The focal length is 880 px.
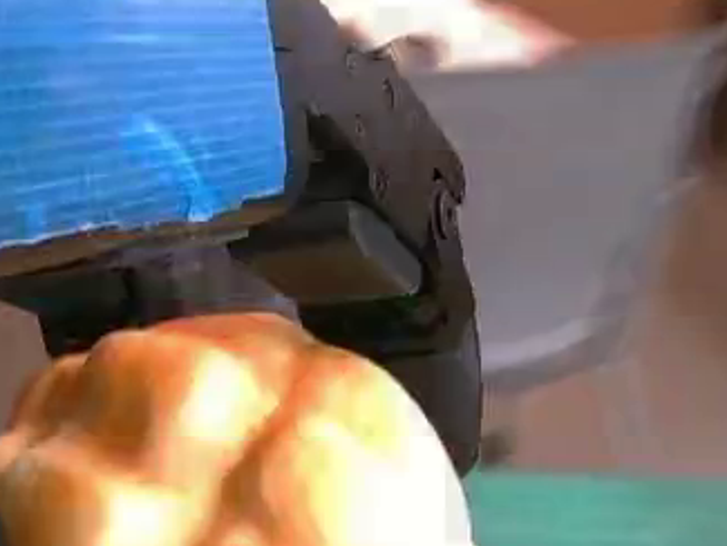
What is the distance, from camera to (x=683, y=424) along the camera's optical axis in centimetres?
165.6

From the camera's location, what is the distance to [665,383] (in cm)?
178.2

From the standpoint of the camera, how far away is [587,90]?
79.5 cm

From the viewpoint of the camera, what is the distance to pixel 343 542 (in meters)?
0.104

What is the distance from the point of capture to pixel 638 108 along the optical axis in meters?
0.824

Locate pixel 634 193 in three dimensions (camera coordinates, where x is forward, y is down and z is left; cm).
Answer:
(88.4, -7.3, -25.6)

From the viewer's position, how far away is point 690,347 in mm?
1921

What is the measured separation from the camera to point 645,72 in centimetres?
80.0

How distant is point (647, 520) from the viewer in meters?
0.391

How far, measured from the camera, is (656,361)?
1867 mm
